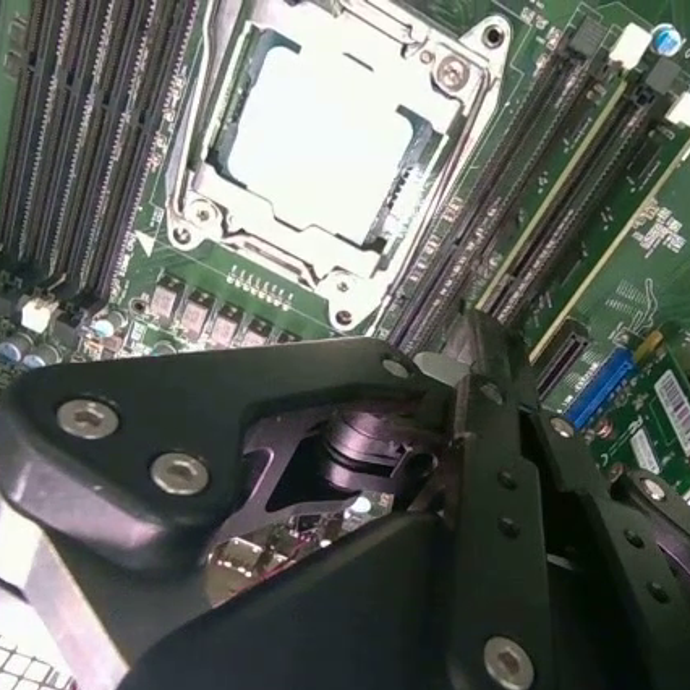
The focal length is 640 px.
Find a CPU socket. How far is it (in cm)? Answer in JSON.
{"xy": [332, 125], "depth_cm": 17.4}
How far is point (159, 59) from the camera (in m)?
0.173
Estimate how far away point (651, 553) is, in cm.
9.6
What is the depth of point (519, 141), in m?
0.179
